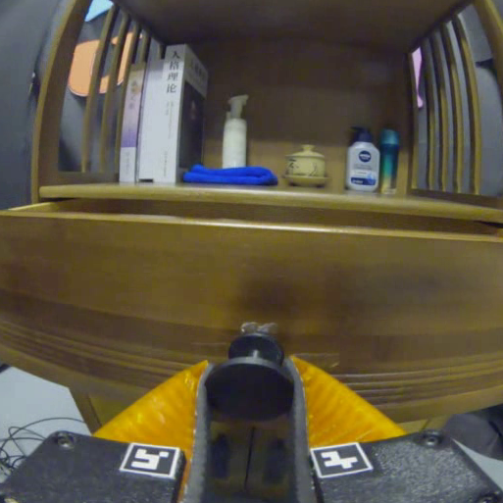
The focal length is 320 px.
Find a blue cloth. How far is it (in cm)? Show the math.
Location: (234, 176)
Edges: (184, 173), (276, 176)
Size in pixels = √((276 − 184)² + (176 − 173)²) = 92 px
Actual size ≈ 14.0 cm
Distance = focal length × actual size / size in pixels = 320 × 14.0 / 92 = 48.7 cm
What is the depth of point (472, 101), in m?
0.312
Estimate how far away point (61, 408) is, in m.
0.706
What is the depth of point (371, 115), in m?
0.555
